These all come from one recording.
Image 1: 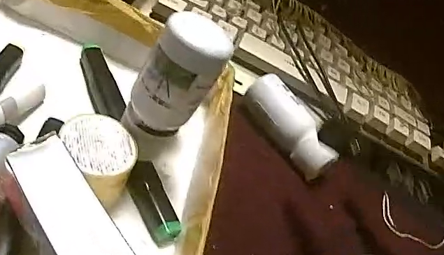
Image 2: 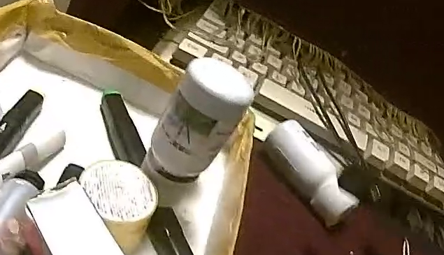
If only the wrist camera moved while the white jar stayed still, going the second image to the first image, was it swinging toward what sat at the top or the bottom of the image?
the bottom
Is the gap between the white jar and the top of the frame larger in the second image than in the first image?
yes
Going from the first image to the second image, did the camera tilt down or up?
up
